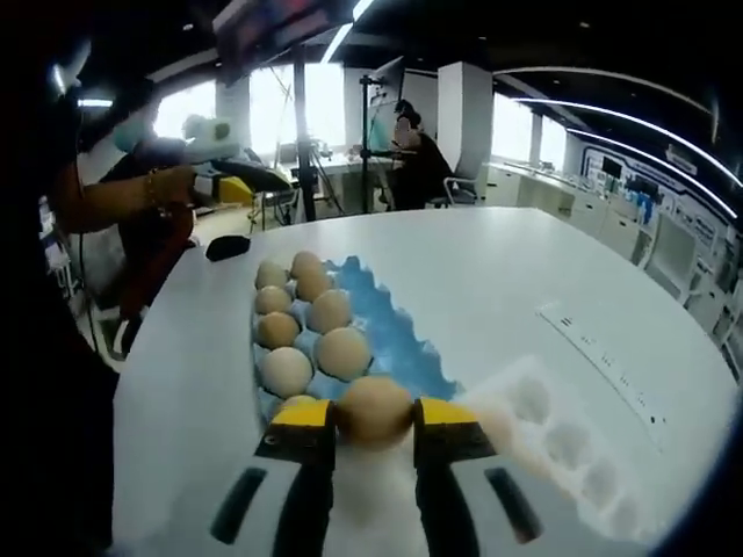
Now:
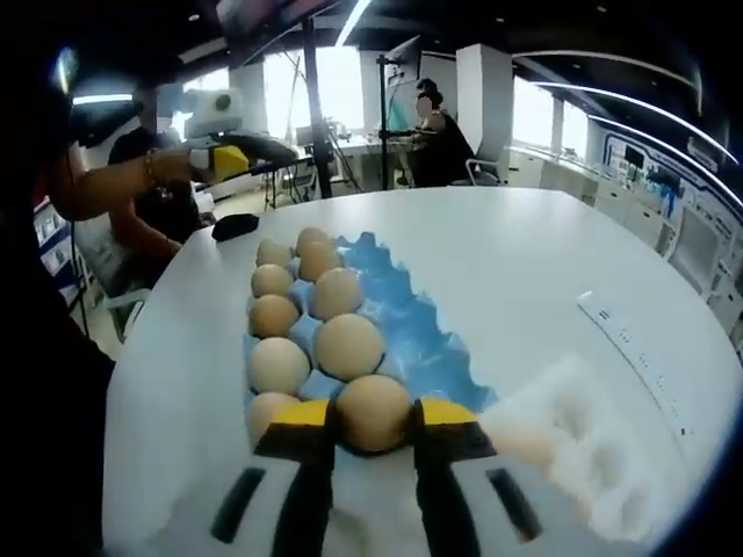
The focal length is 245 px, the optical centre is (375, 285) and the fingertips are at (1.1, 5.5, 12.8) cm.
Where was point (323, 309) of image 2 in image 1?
[320, 324]
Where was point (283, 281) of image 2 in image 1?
[284, 301]
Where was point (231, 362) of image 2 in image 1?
[236, 373]
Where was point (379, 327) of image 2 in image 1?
[367, 338]
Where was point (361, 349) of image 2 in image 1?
[354, 356]
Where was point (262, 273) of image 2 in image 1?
[267, 294]
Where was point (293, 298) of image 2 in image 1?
[293, 315]
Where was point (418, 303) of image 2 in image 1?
[398, 317]
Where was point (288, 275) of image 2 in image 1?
[287, 296]
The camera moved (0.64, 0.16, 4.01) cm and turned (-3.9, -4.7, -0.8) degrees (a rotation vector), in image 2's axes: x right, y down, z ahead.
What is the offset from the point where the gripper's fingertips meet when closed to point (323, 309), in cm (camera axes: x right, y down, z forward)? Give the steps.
In image 1: (320, 324)
Lens distortion: small
Without the rotation = (320, 324) rotated by (3.9, 4.7, 0.8) degrees = (341, 306)
Shift in x = 341 − 323 = 18 px
Pixels from centre = 341 − 375 = -34 px
Depth = (focal length × move right − pixels from centre × move ahead) / shift = (245 × 0.64 − (-34) × 4.01) / 18 = (156.8 − (-136.34)) / 18 = 293.14 / 18 = 16.3 cm
Right of the camera = (x − centre x) × depth / focal length = (323 − 375) × 16.3 / 245 = -3.5 cm
Down from the camera = (y − centre y) × depth / focal length = (309 − 285) × 16.3 / 245 = 1.6 cm
From the fingertips = (right, down, depth) − fingertips = (-3.5, 1.6, 16.3) − (1.1, 5.5, 12.8) = (-4.6, -3.9, 3.5) cm
Between the fingers? no
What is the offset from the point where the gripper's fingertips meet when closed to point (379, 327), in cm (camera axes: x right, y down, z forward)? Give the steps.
In image 1: (367, 338)
Lens distortion: small
Without the rotation = (367, 338) rotated by (3.9, 4.7, 0.8) degrees = (386, 321)
Shift in x = 386 − 379 = 7 px, too small to triangulate
Depth ≈ 16.4 cm
Right of the camera = (x − centre x) × depth / focal length = (379 − 375) × 16.4 / 245 = 0.3 cm
Down from the camera = (y − centre y) × depth / focal length = (327 − 285) × 16.4 / 245 = 2.8 cm
From the fingertips = (right, down, depth) − fingertips = (0.3, 2.8, 16.4) − (1.1, 5.5, 12.8) = (-0.8, -2.7, 3.6) cm
Between the fingers? no
